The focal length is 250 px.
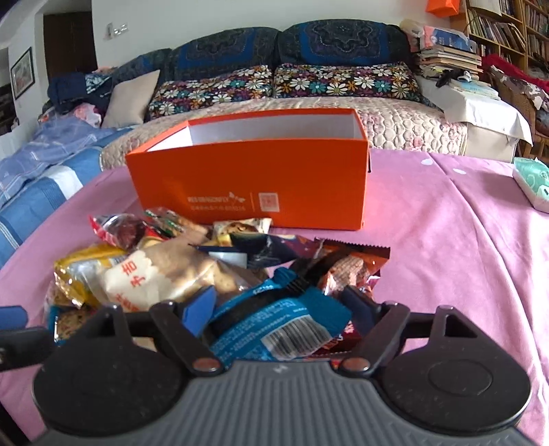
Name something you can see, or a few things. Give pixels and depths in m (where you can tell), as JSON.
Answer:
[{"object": "blue packet", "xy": [275, 326], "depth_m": 0.123}, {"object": "orange box", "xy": [247, 178], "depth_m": 0.255}, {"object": "green tissue pack", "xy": [534, 182]}]

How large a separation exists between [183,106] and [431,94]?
3.941 ft

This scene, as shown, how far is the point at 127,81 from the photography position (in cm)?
129.2

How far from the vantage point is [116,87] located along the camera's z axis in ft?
4.23

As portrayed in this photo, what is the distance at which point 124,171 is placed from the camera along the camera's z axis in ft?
1.78

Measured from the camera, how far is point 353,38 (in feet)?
3.70

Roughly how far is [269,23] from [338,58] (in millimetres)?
565

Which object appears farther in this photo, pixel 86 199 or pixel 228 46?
pixel 228 46

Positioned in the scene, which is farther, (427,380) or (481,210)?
(481,210)

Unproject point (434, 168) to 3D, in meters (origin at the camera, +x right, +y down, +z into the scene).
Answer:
(0.270, -0.107, 0.391)

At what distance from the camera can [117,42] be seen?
138.7 centimetres

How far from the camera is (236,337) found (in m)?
0.12

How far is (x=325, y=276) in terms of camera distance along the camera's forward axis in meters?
0.14

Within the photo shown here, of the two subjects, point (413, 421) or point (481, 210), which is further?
point (481, 210)

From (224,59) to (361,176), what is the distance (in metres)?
1.46

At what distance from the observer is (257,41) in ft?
3.95

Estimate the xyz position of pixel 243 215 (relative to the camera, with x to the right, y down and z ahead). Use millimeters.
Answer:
(-44, -15, 284)

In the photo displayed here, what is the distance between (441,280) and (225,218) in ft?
0.78
